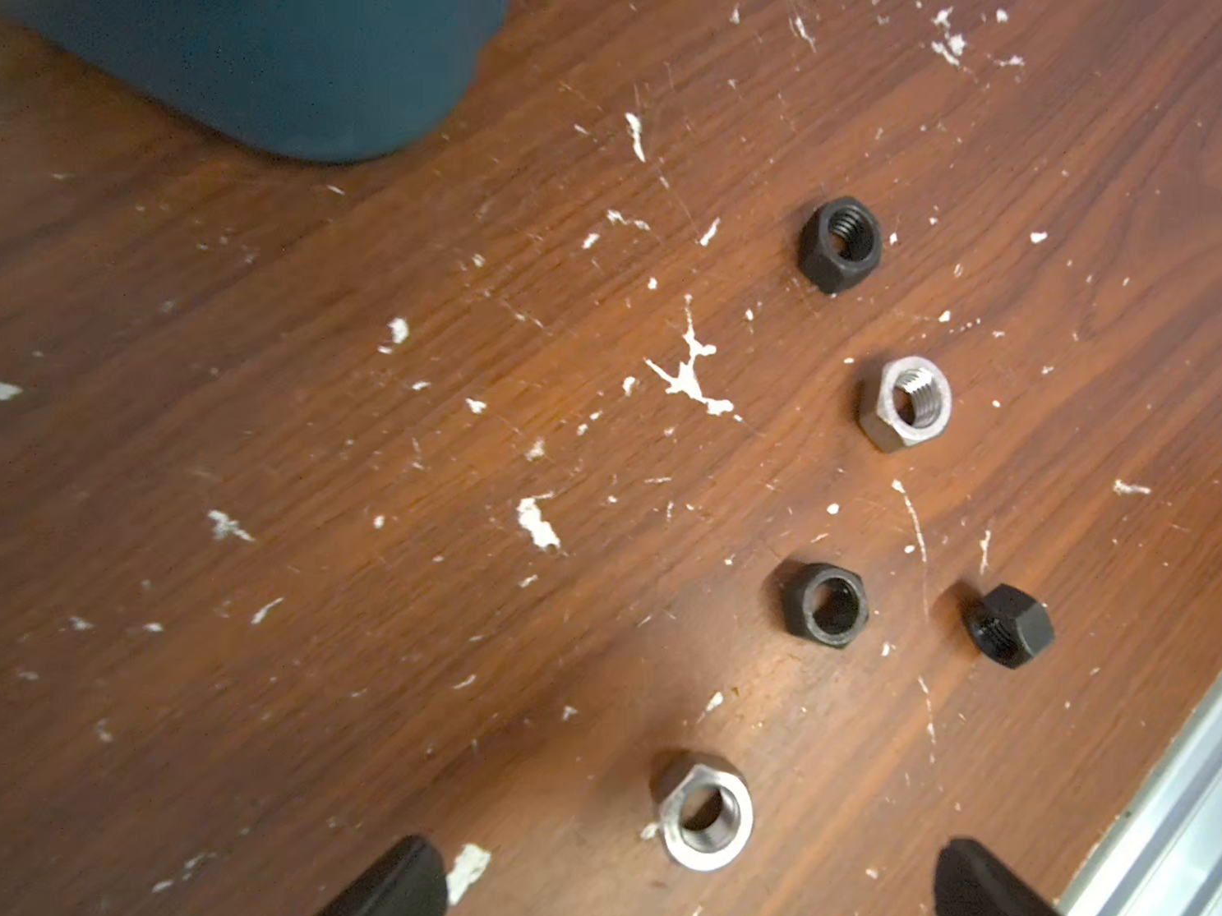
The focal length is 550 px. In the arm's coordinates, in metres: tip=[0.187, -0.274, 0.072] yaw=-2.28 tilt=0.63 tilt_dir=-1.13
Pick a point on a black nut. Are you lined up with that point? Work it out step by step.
Black nut: at (842, 244)
Where the gripper would land if it went straight down: (625, 760)
Offset right in the image ≈ 0.065 m
Offset up in the image ≈ 0.140 m
Image right, in the arm's axes = (cos(yaw), sin(yaw)) = (cos(-2.28), sin(-2.28)) = (-0.651, -0.759)
Image up, in the arm's axes = (-sin(yaw), cos(yaw)) = (0.759, -0.651)
Move = offset right × image right + offset up × image up = 0.065 × (-0.651, -0.759) + 0.140 × (0.759, -0.651) = (0.064, -0.140) m
New position = tip + move = (0.187, -0.274) + (0.064, -0.140) = (0.251, -0.414) m
Distance to move = √(0.064² + (-0.140)²) = 0.154 m
Lined up (within 0.02 m)? 0.154 ≥ 0.02, so no
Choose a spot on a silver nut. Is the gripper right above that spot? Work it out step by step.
Silver nut: at (908, 422)
Where the gripper would land if it went straight down: (625, 760)
Offset right in the image ≈ 0.086 m
Offset up in the image ≈ 0.090 m
Image right, in the arm's axes = (cos(yaw), sin(yaw)) = (cos(-2.28), sin(-2.28)) = (-0.651, -0.759)
Image up, in the arm's axes = (-sin(yaw), cos(yaw)) = (0.759, -0.651)
Move = offset right × image right + offset up × image up = 0.086 × (-0.651, -0.759) + 0.090 × (0.759, -0.651) = (0.012, -0.124) m
New position = tip + move = (0.187, -0.274) + (0.012, -0.124) = (0.199, -0.398) m
Distance to move = √(0.012² + (-0.124)²) = 0.125 m
Lined up (within 0.02 m)? 0.125 ≥ 0.02, so no
